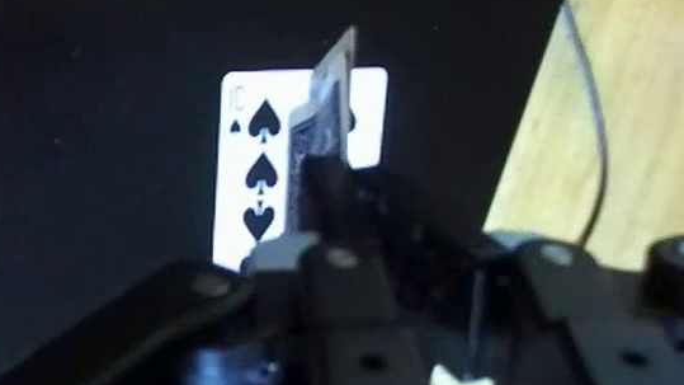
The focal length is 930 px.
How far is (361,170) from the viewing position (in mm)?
165

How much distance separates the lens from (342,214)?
0.476ft

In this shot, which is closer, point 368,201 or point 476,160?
point 368,201

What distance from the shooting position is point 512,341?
0.107 metres

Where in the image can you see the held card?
(333, 83)

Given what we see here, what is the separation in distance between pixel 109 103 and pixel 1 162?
3.8 cm

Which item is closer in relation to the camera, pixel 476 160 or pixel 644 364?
pixel 644 364

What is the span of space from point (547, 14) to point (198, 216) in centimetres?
15.7

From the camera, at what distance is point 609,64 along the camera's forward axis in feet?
4.835

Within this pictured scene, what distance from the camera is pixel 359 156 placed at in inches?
13.42

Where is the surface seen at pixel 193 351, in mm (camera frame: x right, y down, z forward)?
(-18, 19, 112)

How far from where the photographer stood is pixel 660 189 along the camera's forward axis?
1.613 metres

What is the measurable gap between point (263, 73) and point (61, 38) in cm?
7.1

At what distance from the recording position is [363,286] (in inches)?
4.81

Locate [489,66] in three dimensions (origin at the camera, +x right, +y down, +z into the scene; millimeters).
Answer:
(54, -48, 360)

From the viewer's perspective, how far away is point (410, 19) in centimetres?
33.6

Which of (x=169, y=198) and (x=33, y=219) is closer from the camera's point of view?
(x=33, y=219)

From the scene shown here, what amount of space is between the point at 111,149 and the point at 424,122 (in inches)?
4.74
